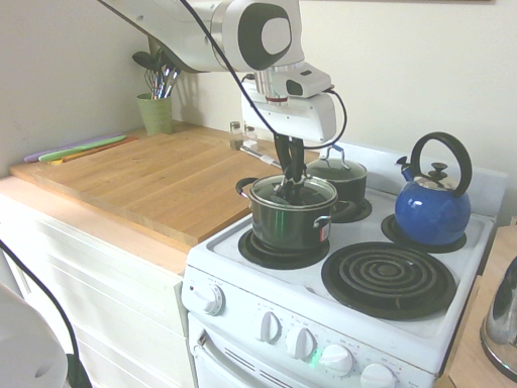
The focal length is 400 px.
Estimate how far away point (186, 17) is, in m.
0.552
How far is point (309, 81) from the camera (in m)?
0.614
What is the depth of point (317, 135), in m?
0.654
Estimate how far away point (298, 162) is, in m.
0.746
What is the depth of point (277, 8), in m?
0.545
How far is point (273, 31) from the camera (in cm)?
54.2
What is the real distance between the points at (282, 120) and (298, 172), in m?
0.110
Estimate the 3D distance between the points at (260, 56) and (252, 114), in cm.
20.6
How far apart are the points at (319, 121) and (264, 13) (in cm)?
17.7
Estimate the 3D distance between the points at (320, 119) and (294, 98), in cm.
5.5
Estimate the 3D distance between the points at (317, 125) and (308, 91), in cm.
5.7
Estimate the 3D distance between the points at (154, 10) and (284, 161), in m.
0.327
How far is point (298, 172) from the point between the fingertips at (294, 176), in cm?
1.6
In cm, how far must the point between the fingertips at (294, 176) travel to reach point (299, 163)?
3.4
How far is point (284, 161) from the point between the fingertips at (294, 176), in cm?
3.8
